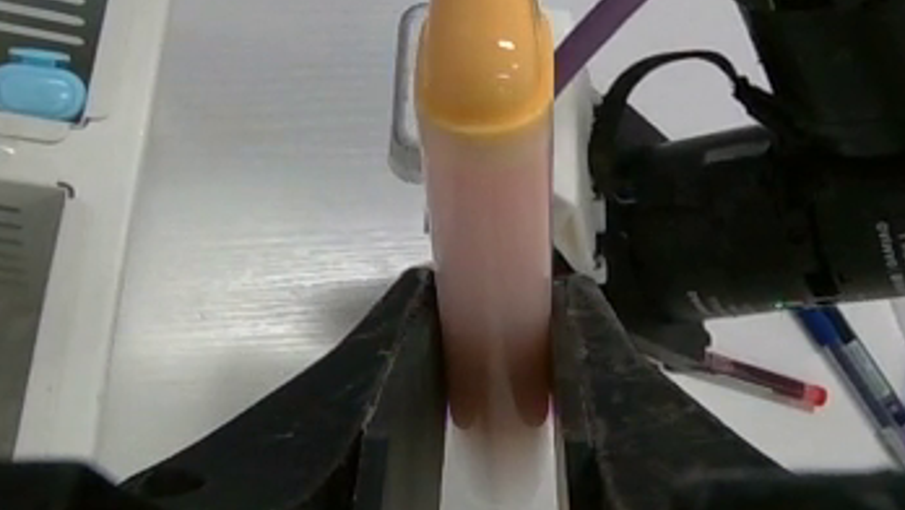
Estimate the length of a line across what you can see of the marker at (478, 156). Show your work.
Actual size ≈ 1.3 cm
Edge pixels: (425, 156), (550, 156)
Size in the image = 550 - 425 = 125 px
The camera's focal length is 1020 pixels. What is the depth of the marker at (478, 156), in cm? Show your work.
Distance from the camera = focal length * actual size / size in the image = 1020 * 1.3 / 125 = 10.6 cm
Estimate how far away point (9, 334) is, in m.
0.34
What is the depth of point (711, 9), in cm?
55.1
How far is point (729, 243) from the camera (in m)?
0.29
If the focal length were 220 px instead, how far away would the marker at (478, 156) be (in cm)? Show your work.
Distance from the camera = focal length * actual size / size in the image = 220 * 1.3 / 125 = 2.3 cm
